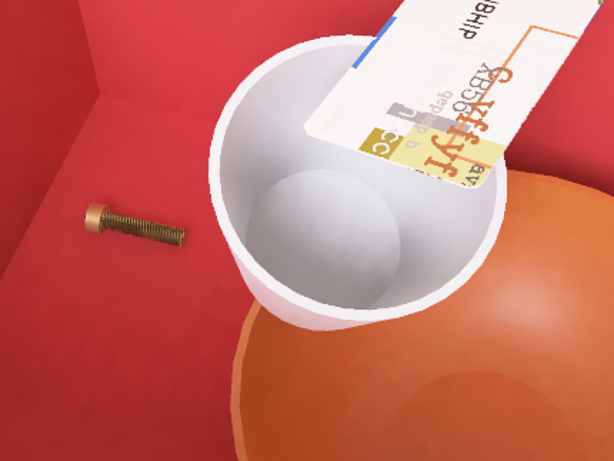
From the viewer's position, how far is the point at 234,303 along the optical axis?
1.528 ft

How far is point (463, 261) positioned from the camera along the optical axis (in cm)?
33.2

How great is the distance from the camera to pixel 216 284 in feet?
1.544

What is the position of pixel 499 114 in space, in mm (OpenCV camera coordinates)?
(52, -31, 313)

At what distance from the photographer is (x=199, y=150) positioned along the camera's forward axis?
0.508m

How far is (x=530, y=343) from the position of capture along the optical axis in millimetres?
447

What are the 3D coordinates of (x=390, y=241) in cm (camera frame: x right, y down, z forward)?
(2.9, 0.4, 40.3)

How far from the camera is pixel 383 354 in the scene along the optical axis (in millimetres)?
442

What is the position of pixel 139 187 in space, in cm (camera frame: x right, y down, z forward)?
(-7.3, -1.9, 49.7)

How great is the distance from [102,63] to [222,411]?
0.169 metres

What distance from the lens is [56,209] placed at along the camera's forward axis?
1.611 ft

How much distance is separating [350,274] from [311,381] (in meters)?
0.050

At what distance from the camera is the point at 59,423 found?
0.437 metres

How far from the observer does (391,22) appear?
0.345m
